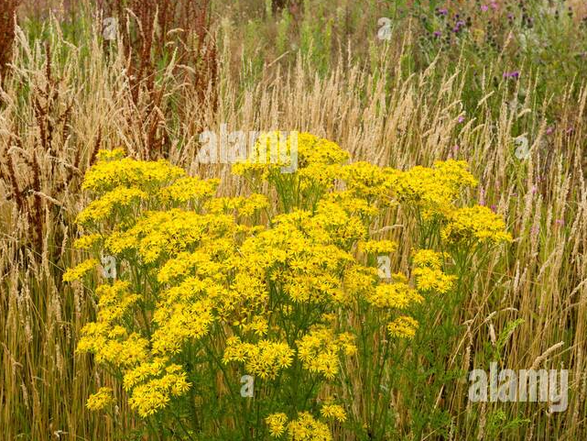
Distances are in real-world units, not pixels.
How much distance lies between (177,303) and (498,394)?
131 cm

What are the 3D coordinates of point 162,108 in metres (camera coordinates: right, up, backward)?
(-0.62, 0.53, -4.12)

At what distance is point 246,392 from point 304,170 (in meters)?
0.62

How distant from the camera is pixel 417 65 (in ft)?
20.1

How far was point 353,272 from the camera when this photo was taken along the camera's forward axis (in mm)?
2066

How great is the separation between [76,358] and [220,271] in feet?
3.02

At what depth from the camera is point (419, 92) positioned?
16.9 ft

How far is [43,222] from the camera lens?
3264 mm

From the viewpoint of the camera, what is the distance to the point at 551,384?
2926mm

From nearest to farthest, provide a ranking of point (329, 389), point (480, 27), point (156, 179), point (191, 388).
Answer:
point (191, 388), point (156, 179), point (329, 389), point (480, 27)

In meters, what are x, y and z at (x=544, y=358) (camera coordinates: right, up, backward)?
(0.84, -0.46, -3.03)

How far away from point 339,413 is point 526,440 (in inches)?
45.2

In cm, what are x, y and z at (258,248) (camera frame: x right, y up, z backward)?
(-8, -6, -199)

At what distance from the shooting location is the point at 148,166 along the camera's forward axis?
2389 mm

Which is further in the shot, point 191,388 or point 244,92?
point 244,92

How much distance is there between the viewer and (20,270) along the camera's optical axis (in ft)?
11.0

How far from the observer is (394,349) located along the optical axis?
92.5 inches

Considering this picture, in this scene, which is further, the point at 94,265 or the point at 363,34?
the point at 363,34

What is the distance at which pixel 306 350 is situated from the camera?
190 centimetres

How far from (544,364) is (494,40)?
3429 millimetres

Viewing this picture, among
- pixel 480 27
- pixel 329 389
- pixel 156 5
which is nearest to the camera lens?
pixel 329 389

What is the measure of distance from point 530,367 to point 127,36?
321 cm

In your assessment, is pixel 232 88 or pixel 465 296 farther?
pixel 232 88
